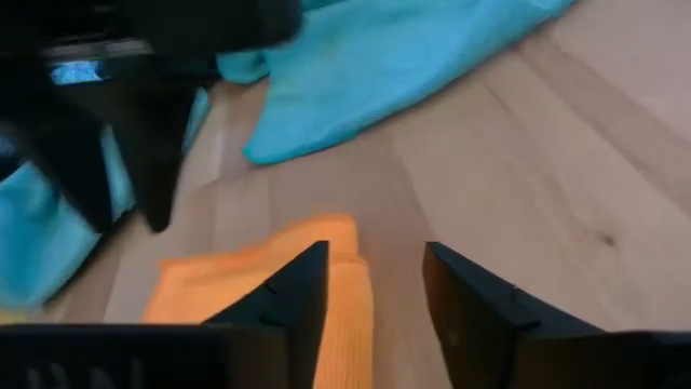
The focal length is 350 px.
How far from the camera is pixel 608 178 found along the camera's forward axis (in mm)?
158

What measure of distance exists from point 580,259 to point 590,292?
0.046ft

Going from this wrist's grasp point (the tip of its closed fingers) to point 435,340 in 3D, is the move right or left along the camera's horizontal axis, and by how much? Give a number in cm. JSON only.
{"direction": "right", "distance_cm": 2.7}

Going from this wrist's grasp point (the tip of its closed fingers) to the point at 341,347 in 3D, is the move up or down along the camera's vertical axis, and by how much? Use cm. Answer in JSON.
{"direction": "down", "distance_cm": 4.8}

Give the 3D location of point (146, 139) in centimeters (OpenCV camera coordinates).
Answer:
(-8.9, -2.6, 15.3)

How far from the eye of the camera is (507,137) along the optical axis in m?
0.19

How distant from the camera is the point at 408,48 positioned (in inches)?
10.64

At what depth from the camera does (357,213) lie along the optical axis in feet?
0.68

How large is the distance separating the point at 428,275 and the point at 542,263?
0.251 ft

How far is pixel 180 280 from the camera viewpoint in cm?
22.4

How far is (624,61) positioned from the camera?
191 millimetres

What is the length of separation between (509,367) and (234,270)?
183 millimetres

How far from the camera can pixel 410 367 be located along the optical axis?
0.485 feet

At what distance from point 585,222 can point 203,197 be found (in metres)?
0.26

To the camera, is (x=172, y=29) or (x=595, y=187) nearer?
(x=172, y=29)

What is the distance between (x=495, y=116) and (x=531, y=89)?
1.09 inches

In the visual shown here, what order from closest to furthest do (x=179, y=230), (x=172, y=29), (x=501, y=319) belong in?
(x=501, y=319)
(x=172, y=29)
(x=179, y=230)

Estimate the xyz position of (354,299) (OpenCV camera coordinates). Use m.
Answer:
(0.003, 0.049, 0.168)

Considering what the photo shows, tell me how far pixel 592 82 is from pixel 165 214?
0.790 ft

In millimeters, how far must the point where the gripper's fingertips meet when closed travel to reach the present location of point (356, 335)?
66

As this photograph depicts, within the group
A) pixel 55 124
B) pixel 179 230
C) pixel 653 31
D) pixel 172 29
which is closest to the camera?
pixel 172 29

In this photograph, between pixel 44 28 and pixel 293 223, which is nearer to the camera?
pixel 44 28

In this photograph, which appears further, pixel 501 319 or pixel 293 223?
pixel 293 223

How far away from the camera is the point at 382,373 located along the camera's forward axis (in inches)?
5.95

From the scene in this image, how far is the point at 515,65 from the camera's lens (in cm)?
22.4

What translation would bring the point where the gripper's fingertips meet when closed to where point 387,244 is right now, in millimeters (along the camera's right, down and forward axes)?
(10, 6, 78)

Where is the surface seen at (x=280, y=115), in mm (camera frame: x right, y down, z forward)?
(-57, -69, 292)
